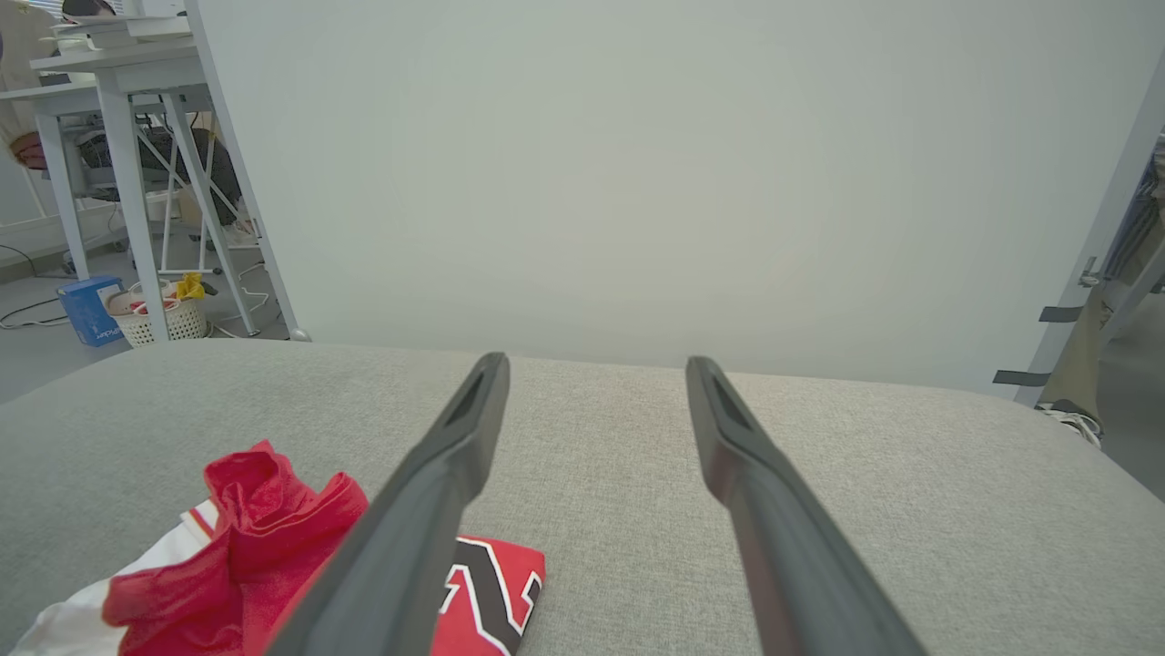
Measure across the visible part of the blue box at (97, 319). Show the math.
True size: about 21.7 cm
Endpoints: (87, 279), (104, 343)
Size in pixels = sqrt((104 - 87)^2 + (343 - 279)^2) = 66 px
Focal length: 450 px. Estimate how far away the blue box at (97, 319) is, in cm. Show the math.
Depth = focal length * true size / size in pixels = 450 * 21.7 / 66 = 148.0 cm
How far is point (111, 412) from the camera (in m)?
0.405
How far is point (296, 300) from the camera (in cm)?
83.4
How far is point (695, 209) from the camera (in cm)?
57.5
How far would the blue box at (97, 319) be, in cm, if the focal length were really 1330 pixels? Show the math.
Depth = focal length * true size / size in pixels = 1330 * 21.7 / 66 = 437.3 cm
